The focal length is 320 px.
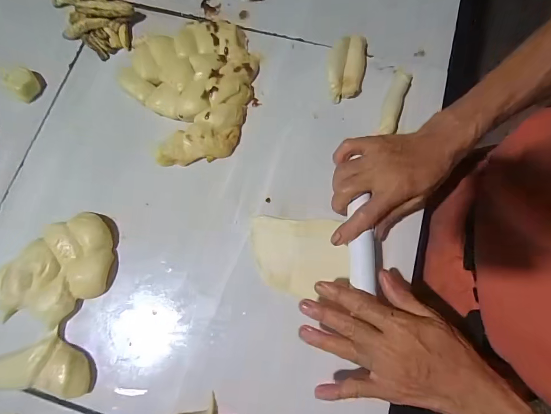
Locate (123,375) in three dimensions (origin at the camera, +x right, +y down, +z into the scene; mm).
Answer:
(-162, 178, 337)

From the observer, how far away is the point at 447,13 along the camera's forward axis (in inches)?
21.30

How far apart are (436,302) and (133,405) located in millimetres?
361

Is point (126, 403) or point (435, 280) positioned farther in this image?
point (435, 280)

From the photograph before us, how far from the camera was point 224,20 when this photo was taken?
17.52 inches

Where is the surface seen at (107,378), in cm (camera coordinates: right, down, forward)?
(-17.7, 18.0, 33.4)

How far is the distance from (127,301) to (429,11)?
2.096 ft

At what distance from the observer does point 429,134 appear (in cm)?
32.8

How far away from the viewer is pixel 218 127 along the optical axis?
38.7 centimetres

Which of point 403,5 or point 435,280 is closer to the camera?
point 435,280

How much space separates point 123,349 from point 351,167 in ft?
1.03

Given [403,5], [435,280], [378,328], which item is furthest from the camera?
[403,5]

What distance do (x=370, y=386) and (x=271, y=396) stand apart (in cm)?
13.5

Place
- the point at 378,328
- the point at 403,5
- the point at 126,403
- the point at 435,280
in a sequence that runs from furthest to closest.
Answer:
the point at 403,5 > the point at 435,280 > the point at 126,403 > the point at 378,328

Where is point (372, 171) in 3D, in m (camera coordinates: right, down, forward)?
(0.098, -0.036, 0.320)

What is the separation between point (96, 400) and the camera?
329mm

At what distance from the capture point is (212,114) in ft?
1.28

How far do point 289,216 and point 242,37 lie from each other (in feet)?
0.84

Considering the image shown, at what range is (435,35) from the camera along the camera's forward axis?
568 mm

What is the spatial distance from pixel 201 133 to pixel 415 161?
0.792ft

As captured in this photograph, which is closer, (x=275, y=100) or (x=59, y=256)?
(x=59, y=256)

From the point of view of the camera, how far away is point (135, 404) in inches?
12.99

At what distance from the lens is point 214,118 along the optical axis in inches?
15.29
